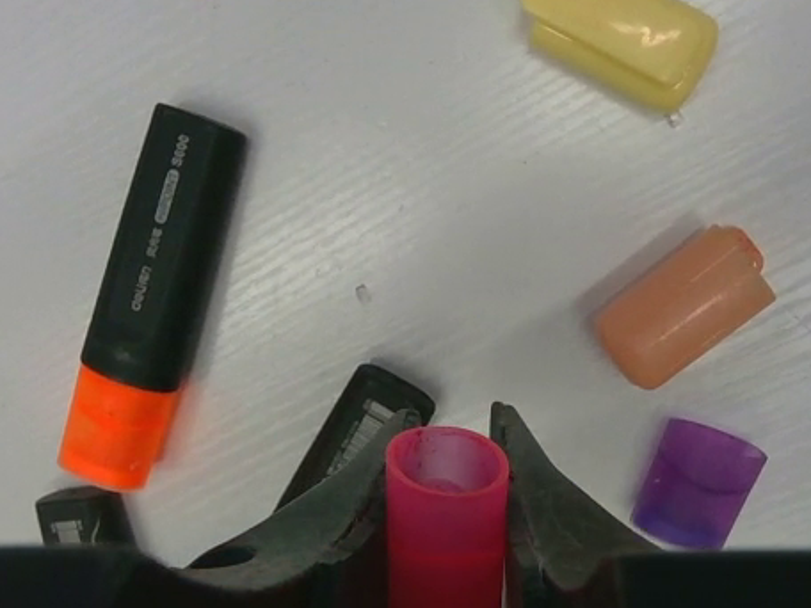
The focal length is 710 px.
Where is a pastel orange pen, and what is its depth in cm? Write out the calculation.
Location: (143, 336)
Edge pixels: (99, 485), (205, 120)
Size in the image = √((205 - 99)² + (485 - 120)²) = 380 px
True size ≈ 10.5 cm
Depth = focal length × true size / size in the image = 710 × 10.5 / 380 = 19.6 cm
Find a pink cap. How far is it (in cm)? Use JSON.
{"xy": [447, 475], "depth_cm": 11.0}
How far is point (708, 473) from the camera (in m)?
0.183
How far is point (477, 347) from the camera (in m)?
0.193
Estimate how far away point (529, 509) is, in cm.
9.0
